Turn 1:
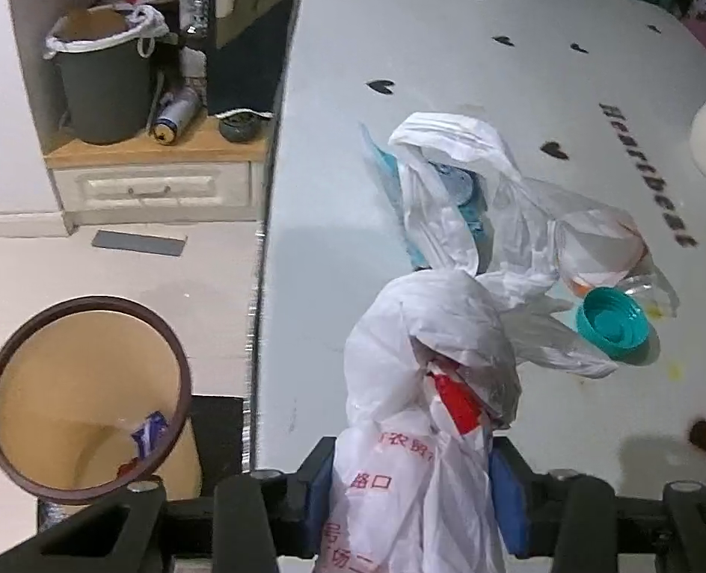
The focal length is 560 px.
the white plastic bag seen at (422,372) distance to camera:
14.4 centimetres
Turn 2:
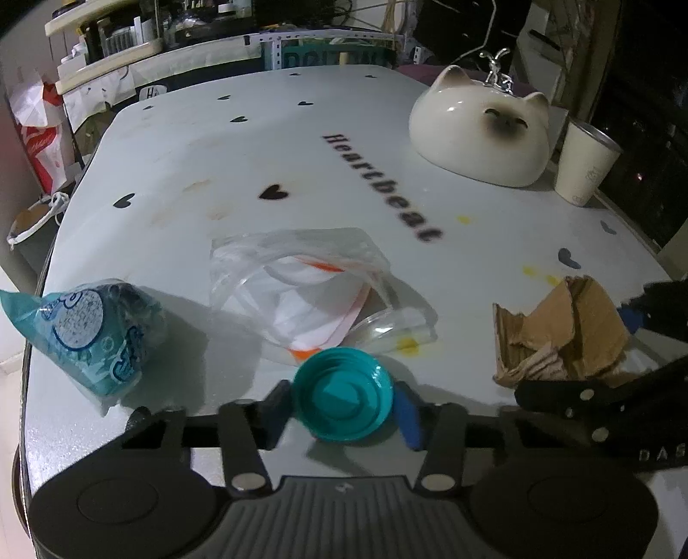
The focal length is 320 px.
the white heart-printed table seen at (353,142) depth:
34.9 centimetres
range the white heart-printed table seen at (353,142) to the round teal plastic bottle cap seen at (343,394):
31.6 centimetres
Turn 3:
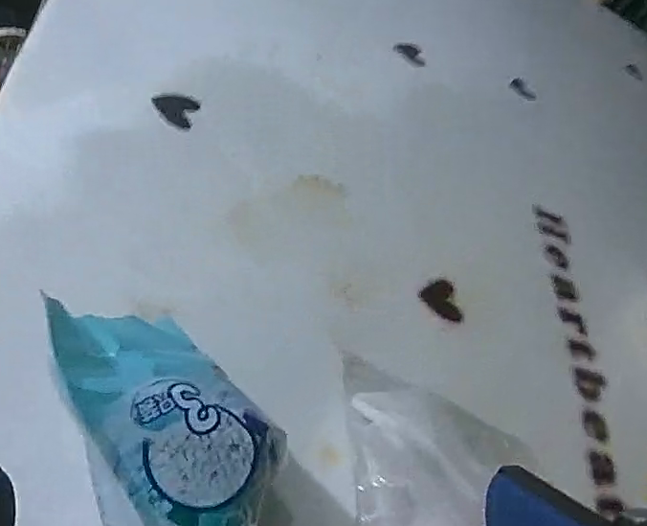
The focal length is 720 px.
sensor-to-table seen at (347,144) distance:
41.6 centimetres
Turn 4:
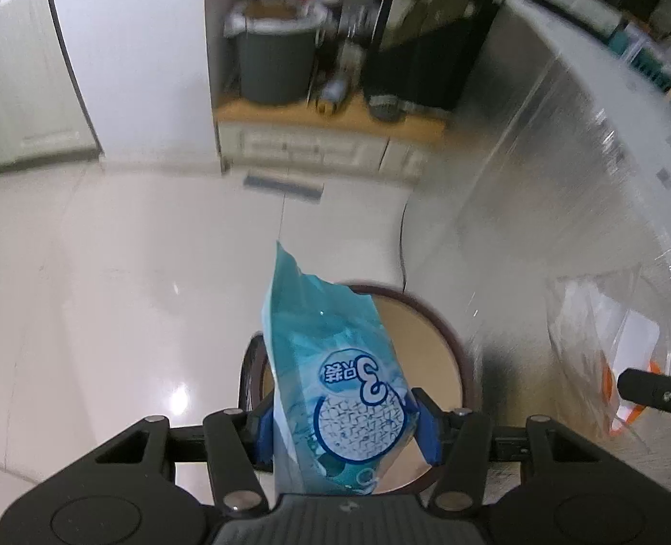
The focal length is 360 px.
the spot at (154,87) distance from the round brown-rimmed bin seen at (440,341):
94.2 centimetres
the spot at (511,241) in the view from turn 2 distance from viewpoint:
25.8 centimetres
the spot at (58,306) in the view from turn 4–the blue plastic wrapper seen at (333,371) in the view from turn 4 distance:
108.3 centimetres
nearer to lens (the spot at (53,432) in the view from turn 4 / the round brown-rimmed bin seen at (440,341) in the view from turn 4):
the round brown-rimmed bin seen at (440,341) in the view from turn 4
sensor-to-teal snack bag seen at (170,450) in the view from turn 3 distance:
18.8 centimetres
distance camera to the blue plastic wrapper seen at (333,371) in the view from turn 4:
10.9 centimetres
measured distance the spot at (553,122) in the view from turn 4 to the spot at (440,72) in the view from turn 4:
58.1 centimetres
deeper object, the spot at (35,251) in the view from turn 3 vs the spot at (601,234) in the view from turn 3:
the spot at (601,234) in the view from turn 3
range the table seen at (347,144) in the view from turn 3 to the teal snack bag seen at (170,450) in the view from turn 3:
26.4 centimetres
